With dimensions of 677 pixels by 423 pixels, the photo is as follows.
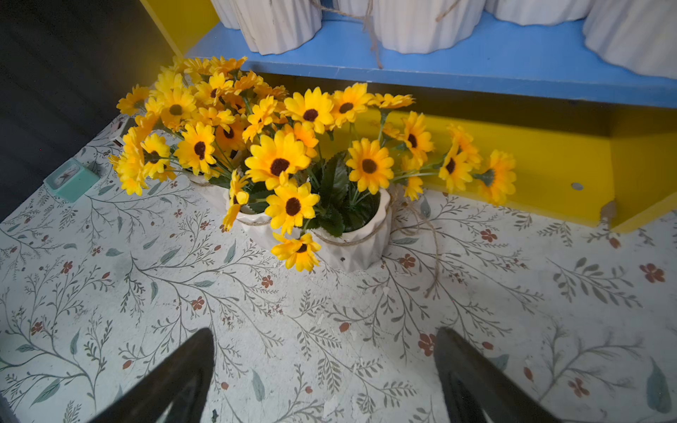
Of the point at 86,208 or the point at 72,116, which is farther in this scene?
the point at 72,116

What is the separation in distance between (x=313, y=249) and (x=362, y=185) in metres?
0.053

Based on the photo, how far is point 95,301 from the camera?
0.317 m

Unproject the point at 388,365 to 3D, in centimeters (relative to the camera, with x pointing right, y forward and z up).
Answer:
(5.5, 22.0, -13.6)

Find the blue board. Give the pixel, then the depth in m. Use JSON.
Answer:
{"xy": [476, 67], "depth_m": 0.183}

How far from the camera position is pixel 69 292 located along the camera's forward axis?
1.093 ft

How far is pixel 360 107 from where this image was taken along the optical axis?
163 millimetres

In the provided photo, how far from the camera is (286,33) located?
0.241 m

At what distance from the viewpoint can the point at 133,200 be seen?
0.404 meters

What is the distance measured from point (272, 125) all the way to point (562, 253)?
301mm

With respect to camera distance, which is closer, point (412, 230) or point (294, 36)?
point (294, 36)

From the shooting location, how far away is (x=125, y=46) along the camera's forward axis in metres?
0.592

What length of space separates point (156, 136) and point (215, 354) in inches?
8.35

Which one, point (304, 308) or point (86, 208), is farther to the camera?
point (86, 208)

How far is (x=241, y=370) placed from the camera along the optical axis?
9.50 inches

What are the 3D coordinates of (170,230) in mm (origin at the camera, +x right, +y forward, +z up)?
(-236, 355, -31)

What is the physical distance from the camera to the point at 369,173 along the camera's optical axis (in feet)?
0.565

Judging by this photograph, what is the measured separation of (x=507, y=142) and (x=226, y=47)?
0.365 metres
